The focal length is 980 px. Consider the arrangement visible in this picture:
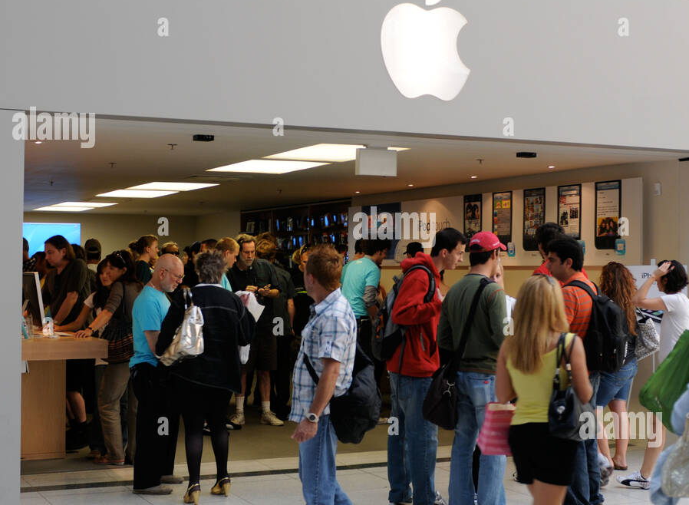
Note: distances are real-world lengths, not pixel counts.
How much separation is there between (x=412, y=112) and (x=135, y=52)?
1787mm

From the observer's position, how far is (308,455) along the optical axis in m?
4.32

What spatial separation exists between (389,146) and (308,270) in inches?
105

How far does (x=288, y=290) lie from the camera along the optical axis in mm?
9192

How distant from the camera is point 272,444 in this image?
7.95 m

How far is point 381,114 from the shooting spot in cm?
628

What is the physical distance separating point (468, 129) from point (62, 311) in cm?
368

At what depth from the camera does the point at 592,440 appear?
5337mm

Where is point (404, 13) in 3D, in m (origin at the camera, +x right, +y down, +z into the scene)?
(0.39, -1.55, 6.34)

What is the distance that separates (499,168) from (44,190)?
6289 mm

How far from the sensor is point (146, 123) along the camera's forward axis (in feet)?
19.3

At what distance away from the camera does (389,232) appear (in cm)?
1313

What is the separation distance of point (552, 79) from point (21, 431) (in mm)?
4644

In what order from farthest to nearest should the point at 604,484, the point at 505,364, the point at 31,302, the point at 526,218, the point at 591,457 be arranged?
the point at 526,218
the point at 31,302
the point at 604,484
the point at 591,457
the point at 505,364

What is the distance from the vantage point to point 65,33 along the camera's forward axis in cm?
553

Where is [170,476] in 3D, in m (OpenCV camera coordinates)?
(-1.16, 1.50, 6.60)

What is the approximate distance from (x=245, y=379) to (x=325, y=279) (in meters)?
5.16

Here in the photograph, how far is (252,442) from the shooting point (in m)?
8.06

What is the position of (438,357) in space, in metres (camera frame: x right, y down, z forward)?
(0.54, 0.60, 5.58)

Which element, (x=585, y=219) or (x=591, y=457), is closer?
(x=591, y=457)

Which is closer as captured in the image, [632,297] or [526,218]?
[632,297]

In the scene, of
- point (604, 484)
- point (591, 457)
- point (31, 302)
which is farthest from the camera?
point (31, 302)

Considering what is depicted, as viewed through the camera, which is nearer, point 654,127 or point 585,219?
point 654,127
